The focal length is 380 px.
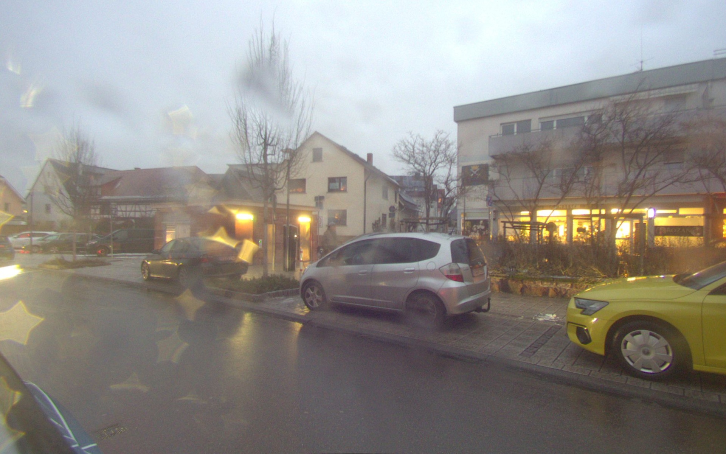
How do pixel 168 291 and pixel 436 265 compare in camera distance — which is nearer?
pixel 436 265

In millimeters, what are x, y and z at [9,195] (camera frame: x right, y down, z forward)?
(-52892, -4497, 57314)

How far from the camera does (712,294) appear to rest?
361cm

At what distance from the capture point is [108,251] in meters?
24.8

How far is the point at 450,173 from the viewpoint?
13.1 meters

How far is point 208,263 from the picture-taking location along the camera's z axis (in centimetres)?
1039

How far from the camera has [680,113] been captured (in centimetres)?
828

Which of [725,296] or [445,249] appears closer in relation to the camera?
[725,296]

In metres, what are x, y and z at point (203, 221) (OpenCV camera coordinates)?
(-7.29, -0.22, 17.92)

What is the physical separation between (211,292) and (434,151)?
747 centimetres

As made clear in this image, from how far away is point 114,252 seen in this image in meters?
25.0

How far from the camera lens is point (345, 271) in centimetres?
691

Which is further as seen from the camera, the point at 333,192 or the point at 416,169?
the point at 333,192

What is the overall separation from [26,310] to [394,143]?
965 centimetres

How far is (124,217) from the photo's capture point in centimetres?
5013

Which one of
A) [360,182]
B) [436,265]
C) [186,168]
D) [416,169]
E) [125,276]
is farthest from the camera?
[186,168]

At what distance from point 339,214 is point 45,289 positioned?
986 inches

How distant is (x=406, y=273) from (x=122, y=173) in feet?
205

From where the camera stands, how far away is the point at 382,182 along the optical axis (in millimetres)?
36005

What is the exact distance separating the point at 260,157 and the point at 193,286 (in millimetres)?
4041

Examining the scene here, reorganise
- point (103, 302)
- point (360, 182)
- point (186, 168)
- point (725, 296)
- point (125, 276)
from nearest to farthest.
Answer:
point (725, 296), point (103, 302), point (125, 276), point (360, 182), point (186, 168)

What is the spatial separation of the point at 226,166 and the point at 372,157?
942 inches

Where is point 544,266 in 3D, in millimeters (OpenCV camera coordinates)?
(4786, 1017, 9645)
